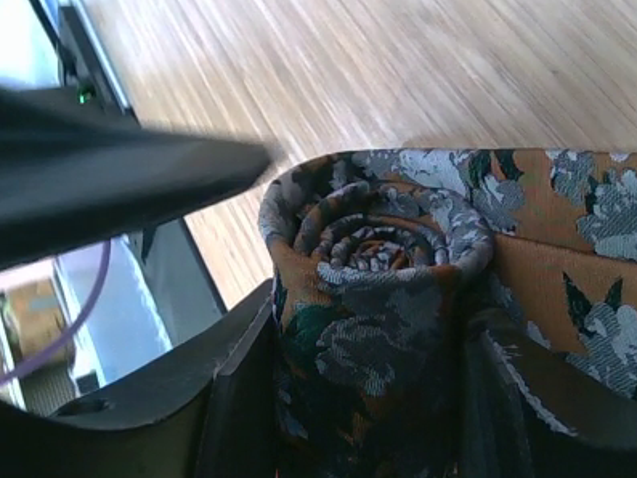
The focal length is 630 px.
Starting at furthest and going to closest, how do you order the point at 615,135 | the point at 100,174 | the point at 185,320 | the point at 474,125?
the point at 185,320, the point at 474,125, the point at 615,135, the point at 100,174

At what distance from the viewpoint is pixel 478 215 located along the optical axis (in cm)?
13.0

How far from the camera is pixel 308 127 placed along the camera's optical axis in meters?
0.211

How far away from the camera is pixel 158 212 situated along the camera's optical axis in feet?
0.285

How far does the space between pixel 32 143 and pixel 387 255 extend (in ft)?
0.240

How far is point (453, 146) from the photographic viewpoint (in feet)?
0.495

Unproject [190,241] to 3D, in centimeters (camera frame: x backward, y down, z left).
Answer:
(-35.8, 0.1, 7.0)

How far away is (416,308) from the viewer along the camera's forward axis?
102 millimetres

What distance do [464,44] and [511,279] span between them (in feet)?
0.184

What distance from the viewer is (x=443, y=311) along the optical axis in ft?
0.346

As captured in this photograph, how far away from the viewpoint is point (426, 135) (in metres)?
0.159

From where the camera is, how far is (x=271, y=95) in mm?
230

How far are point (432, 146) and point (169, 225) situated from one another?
0.253 meters

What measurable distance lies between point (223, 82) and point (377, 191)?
0.138m

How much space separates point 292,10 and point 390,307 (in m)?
0.134

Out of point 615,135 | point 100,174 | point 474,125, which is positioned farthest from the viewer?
point 474,125

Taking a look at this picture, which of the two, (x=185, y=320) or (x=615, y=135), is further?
(x=185, y=320)

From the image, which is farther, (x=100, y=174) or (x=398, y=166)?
(x=398, y=166)

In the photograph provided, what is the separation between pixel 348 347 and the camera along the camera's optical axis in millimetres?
102

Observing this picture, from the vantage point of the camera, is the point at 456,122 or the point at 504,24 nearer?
the point at 504,24

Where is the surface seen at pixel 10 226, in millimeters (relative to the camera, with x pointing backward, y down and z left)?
(-80, -2, 37)

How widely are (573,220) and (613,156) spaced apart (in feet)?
0.043

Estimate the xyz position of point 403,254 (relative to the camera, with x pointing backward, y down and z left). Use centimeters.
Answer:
(-13.8, 0.3, -1.9)
